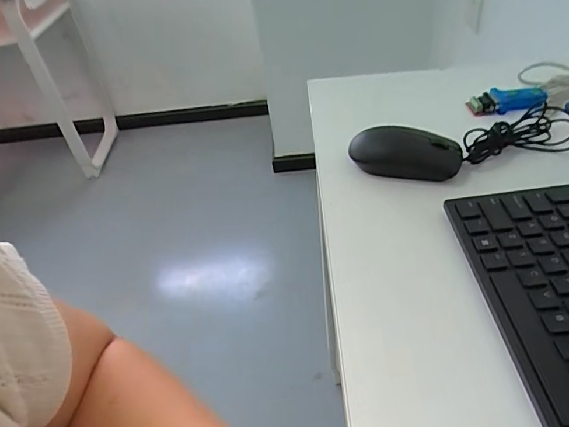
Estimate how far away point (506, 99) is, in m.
0.506
